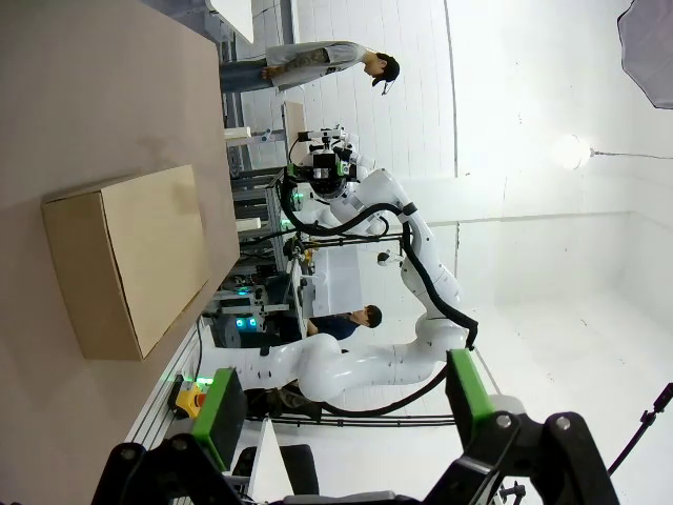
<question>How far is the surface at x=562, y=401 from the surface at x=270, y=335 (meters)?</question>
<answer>2.70</answer>
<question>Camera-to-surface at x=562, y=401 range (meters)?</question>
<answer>2.95</answer>
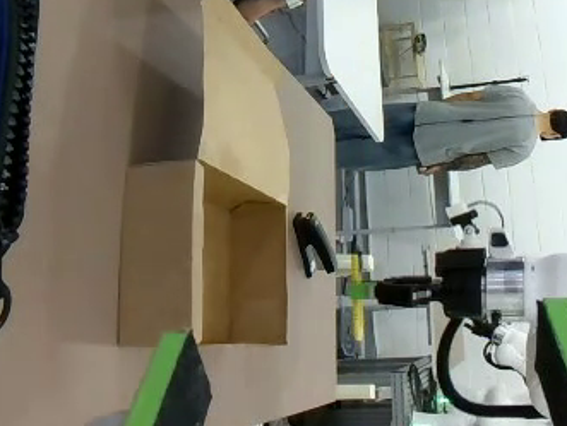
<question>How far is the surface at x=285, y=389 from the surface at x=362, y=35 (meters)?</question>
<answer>1.03</answer>
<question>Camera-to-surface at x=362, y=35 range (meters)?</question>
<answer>1.63</answer>
